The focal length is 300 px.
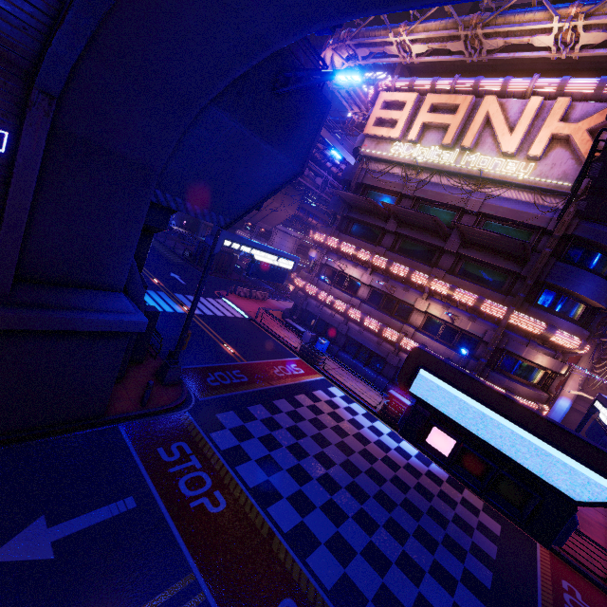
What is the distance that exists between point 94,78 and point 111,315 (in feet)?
19.3

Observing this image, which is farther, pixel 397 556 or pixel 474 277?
pixel 474 277

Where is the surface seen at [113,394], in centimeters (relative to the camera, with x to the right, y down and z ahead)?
(-731, 348, 1167)

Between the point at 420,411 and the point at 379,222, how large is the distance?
22.0 m

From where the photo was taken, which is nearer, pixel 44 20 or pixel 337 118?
pixel 44 20

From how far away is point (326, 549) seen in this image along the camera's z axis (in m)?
9.49

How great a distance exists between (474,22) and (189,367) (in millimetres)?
26298

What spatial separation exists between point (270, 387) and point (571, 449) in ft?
48.0

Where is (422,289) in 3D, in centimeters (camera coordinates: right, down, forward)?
(896, -104, 2284)

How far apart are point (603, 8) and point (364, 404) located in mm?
24318

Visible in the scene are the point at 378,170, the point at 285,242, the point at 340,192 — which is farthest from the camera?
the point at 285,242

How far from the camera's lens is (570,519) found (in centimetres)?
429

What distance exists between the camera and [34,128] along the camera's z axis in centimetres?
645

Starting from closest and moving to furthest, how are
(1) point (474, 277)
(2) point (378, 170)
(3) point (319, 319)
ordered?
(1) point (474, 277)
(2) point (378, 170)
(3) point (319, 319)

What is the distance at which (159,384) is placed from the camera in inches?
525

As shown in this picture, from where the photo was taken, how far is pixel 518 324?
18.5 meters

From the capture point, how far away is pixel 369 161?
26125mm

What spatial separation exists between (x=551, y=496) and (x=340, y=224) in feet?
83.9

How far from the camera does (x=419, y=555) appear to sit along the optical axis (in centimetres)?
1075

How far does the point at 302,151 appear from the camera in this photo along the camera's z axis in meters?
11.7

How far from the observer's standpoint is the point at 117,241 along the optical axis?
8773mm

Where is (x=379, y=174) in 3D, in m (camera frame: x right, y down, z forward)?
(6.47, -10.90, 25.73)

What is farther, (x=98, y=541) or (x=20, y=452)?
(x=20, y=452)
